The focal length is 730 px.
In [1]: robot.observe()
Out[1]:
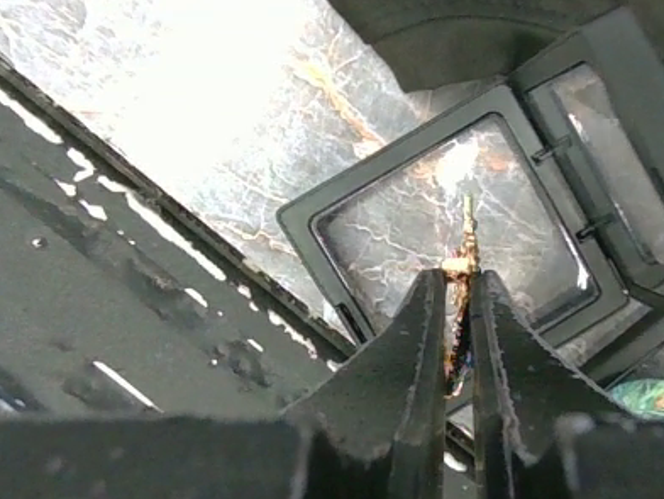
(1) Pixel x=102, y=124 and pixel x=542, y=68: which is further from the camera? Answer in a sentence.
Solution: Of pixel x=102, y=124 and pixel x=542, y=68, the more distant from the viewpoint is pixel x=102, y=124.
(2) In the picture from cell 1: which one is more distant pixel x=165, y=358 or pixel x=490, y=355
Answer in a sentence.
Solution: Out of pixel x=165, y=358 and pixel x=490, y=355, the one further from the camera is pixel x=165, y=358.
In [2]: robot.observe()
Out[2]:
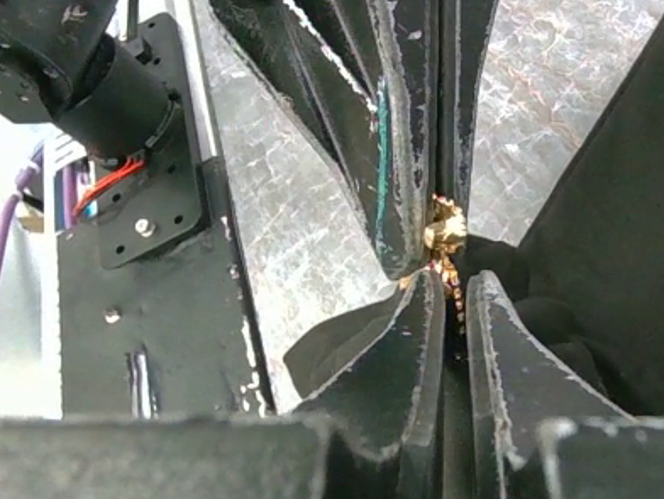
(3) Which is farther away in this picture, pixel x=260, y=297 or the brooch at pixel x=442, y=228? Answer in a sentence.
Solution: Seen from the camera, of pixel x=260, y=297 and the brooch at pixel x=442, y=228 the further one is pixel x=260, y=297.
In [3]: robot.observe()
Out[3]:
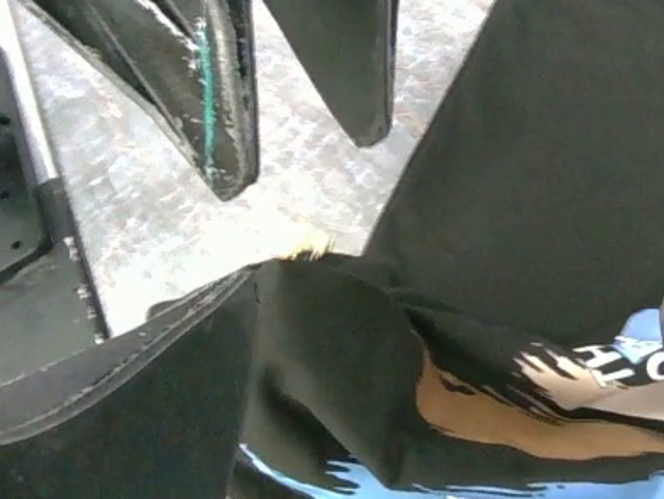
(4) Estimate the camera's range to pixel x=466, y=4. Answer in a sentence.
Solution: In this image, the depth of pixel x=466, y=4 is roughly 0.417 m.
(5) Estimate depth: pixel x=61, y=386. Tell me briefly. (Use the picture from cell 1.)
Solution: Pixel x=61, y=386 has a depth from the camera of 0.209 m.
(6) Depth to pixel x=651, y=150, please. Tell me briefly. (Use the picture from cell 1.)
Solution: Pixel x=651, y=150 appears at a camera distance of 0.120 m.
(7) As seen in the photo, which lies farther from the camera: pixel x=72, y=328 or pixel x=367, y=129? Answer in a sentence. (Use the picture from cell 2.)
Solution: As for pixel x=72, y=328 and pixel x=367, y=129, the farther away is pixel x=72, y=328.
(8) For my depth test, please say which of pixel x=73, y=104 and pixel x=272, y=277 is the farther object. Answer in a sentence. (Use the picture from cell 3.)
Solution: Ranking pixel x=73, y=104 and pixel x=272, y=277 by depth, the farther comes out as pixel x=73, y=104.
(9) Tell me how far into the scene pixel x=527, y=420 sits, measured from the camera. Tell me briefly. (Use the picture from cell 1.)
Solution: Measured from the camera, pixel x=527, y=420 is 0.075 m away.
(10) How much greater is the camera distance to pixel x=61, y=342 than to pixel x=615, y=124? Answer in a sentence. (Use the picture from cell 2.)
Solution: Along the viewing axis, pixel x=61, y=342 lies beyond pixel x=615, y=124 by 0.109 m.
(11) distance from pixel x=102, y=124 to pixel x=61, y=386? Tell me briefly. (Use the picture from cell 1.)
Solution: Pixel x=102, y=124 and pixel x=61, y=386 are 0.069 m apart.
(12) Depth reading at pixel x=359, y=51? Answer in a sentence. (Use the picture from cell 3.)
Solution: From where the picture was taken, pixel x=359, y=51 is about 0.221 m away.
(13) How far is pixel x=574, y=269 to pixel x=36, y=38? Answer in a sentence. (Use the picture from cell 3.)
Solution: The vector from pixel x=574, y=269 to pixel x=36, y=38 has a length of 0.413 m.
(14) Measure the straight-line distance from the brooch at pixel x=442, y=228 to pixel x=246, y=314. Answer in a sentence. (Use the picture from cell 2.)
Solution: The distance from the brooch at pixel x=442, y=228 to pixel x=246, y=314 is 0.273 m.
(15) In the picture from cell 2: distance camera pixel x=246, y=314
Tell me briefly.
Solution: The range from the camera to pixel x=246, y=314 is 0.409 m.
